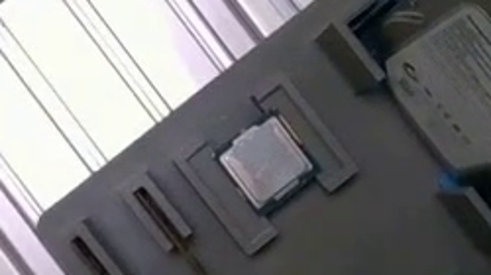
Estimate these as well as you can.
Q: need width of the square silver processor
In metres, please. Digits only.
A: 0.033
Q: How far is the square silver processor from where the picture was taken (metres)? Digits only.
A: 0.355
